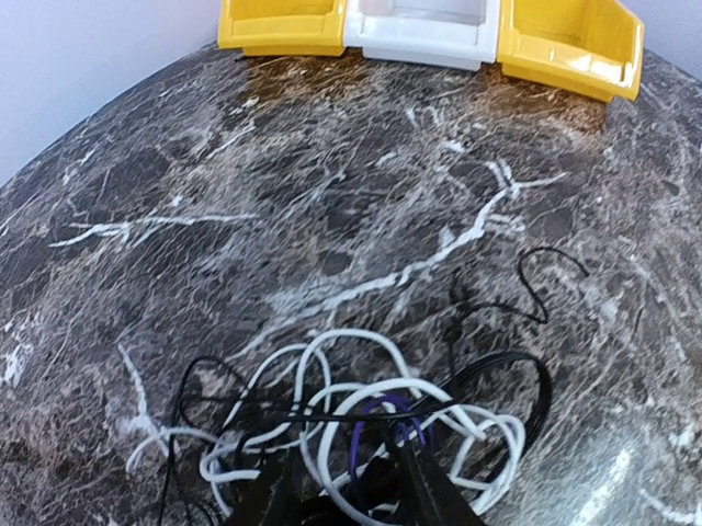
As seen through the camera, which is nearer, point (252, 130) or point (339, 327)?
point (339, 327)

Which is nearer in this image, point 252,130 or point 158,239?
point 158,239

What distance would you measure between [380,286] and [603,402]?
0.122 m

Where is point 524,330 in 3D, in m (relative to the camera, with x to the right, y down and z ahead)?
(0.085, 0.030, 0.159)

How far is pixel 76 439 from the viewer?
0.147 metres

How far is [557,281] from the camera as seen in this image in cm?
17.0

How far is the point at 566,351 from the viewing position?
0.494 feet

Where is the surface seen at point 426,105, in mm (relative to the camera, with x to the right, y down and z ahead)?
(61, -116, 254)

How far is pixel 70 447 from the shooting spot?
14.5cm

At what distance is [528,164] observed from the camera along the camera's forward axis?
0.214 m

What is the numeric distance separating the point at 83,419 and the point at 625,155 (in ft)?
1.262

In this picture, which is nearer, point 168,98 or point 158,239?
point 158,239

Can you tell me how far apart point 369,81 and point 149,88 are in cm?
22.9

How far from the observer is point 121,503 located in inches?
5.12

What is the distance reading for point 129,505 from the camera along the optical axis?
130 millimetres

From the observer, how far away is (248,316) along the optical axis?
0.584 feet

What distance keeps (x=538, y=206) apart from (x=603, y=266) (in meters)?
0.052
